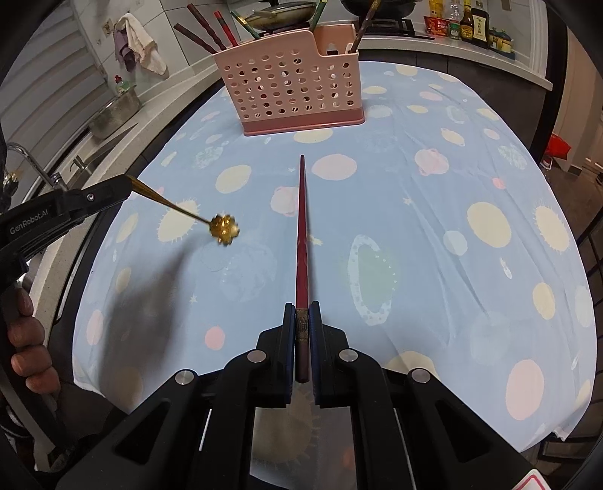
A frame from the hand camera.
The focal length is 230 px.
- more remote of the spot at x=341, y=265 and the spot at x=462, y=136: the spot at x=462, y=136
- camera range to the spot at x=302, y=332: 11 cm
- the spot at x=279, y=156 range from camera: 27 cm
